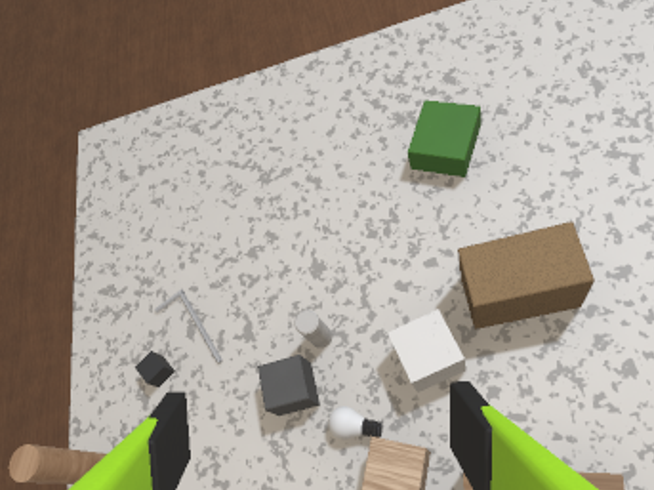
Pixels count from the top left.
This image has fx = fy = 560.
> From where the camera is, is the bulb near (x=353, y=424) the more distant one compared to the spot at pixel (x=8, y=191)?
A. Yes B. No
B
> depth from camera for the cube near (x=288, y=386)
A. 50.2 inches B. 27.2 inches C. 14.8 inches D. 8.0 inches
C
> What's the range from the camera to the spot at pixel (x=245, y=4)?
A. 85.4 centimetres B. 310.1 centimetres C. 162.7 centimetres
C
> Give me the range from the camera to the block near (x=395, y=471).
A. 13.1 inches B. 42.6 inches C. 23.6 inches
A
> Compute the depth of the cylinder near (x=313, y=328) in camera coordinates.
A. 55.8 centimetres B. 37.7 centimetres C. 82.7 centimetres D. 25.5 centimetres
B
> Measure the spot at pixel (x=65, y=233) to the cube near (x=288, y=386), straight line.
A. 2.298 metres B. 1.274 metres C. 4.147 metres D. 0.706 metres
B
